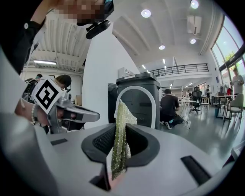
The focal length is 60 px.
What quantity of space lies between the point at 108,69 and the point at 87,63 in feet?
0.862

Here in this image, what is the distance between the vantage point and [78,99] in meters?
1.220

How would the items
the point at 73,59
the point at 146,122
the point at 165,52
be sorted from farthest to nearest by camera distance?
the point at 165,52 > the point at 73,59 > the point at 146,122

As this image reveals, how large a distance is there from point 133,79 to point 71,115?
24.59 inches

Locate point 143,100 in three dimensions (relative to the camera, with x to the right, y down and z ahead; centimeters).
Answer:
(22.9, 5.4, 58.2)

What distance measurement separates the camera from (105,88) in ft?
2.105

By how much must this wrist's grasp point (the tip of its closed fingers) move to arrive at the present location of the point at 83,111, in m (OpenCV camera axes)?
(-0.098, -0.011, 0.030)

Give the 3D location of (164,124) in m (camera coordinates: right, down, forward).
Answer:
(1.191, 0.791, 1.306)

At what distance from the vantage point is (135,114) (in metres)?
0.621

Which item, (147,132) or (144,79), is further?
(144,79)

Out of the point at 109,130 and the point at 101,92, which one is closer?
the point at 109,130

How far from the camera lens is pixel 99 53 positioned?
57.3 cm

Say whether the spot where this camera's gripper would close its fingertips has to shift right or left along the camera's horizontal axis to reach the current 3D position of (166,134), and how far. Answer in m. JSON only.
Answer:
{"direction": "right", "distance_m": 0.063}

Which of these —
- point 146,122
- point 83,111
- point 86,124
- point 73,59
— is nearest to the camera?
point 83,111

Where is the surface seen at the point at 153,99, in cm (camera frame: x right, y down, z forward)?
(12.8, 1.3, 21.7)

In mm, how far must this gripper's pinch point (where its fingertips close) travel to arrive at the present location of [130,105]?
563

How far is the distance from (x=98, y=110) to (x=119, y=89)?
1.245ft

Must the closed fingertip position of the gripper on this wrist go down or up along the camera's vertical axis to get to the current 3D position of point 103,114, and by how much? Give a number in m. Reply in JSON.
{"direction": "down", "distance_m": 0.157}

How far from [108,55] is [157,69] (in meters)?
5.610

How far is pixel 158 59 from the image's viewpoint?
4.069 m

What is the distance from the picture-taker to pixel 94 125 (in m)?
0.515

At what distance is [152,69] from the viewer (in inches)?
198.94

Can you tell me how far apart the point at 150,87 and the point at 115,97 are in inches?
26.20

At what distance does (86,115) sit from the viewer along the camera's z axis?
137mm

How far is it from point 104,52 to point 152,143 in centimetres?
88.3

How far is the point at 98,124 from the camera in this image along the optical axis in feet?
1.784

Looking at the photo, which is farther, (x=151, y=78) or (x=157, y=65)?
(x=157, y=65)
